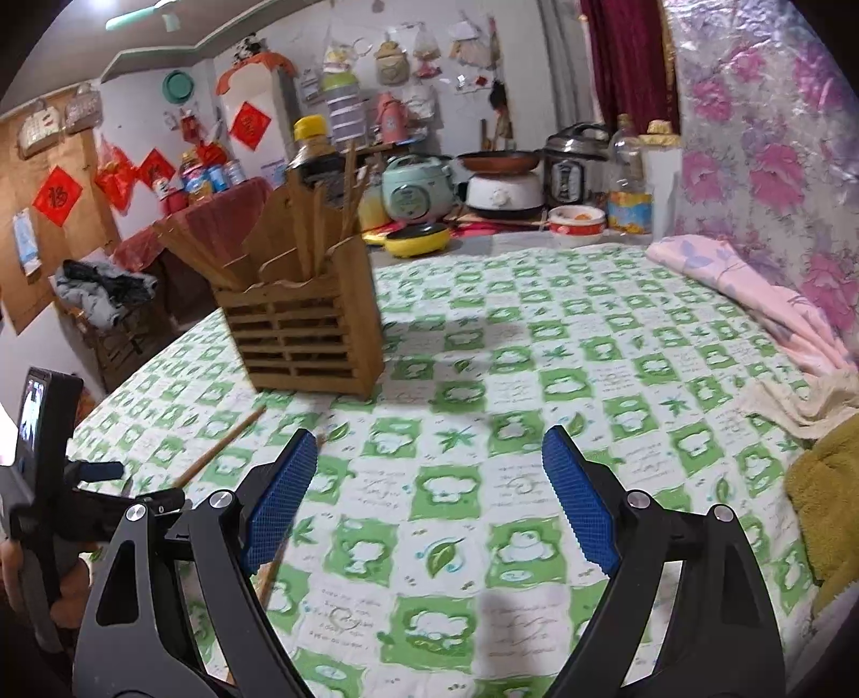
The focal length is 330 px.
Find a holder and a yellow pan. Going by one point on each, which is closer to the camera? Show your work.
Holder: at (306, 333), depth ~ 27.2 cm
Yellow pan: at (419, 237), depth ~ 68.3 cm
Depths: 27.2 < 68.3
Answer: holder
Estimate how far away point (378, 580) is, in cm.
14.8
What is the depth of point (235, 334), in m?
0.292
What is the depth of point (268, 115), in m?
1.802
